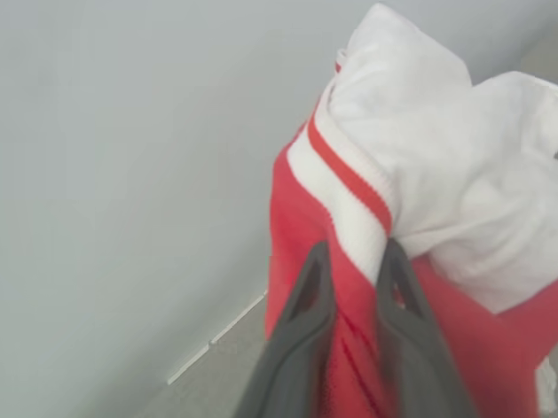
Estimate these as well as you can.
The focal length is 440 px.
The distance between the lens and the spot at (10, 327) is 53.9 cm.
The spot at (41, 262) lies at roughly 50.4 cm from the camera.
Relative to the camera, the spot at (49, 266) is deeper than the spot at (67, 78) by 10.4 cm.
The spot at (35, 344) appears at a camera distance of 56.9 cm.
